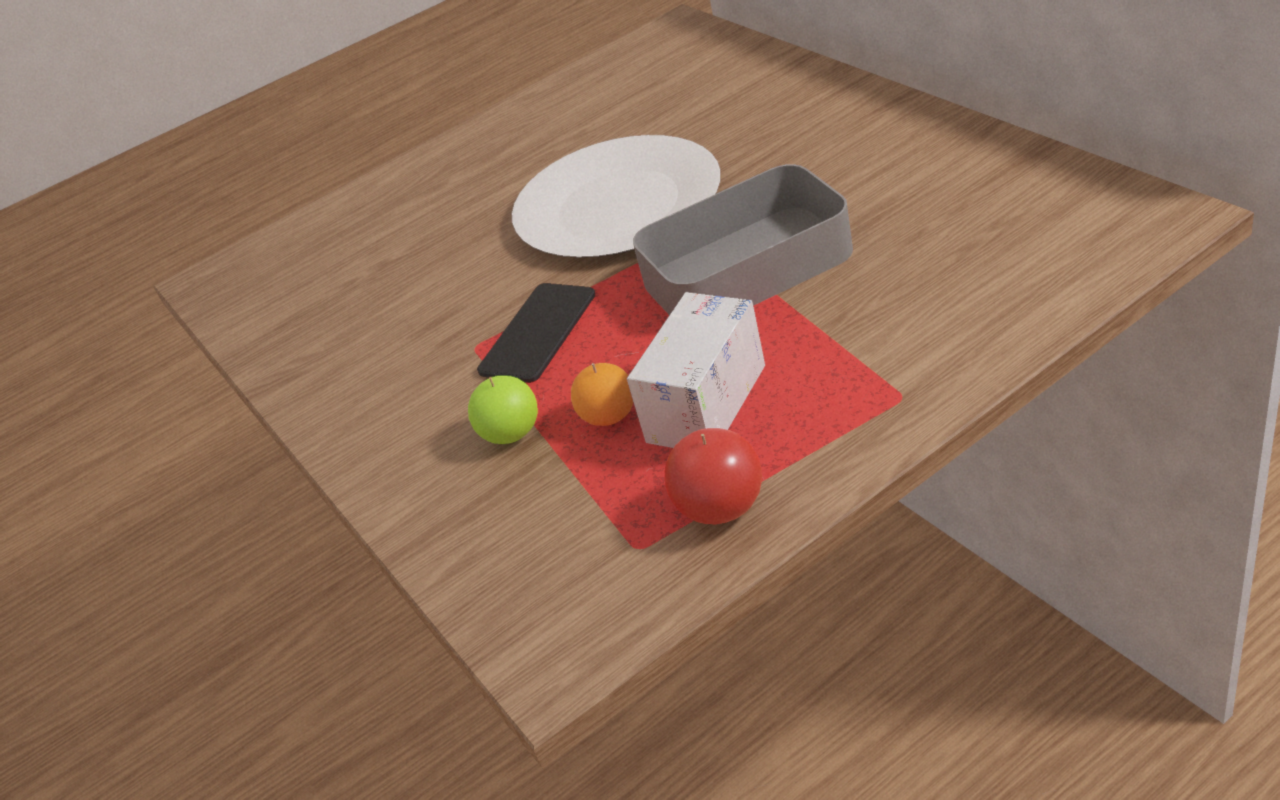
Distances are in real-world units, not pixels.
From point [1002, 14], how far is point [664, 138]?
approx 41 centimeters
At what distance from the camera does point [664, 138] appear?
Estimated at 154 centimeters.
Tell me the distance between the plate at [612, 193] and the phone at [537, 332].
I'd say 26 centimeters.
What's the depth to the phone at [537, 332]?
132 centimeters.
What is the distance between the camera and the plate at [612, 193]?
150 centimeters, roughly.
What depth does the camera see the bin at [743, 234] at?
138 centimeters.
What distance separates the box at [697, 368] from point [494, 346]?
I get 30 centimeters.
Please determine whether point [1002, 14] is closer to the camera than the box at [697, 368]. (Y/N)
N
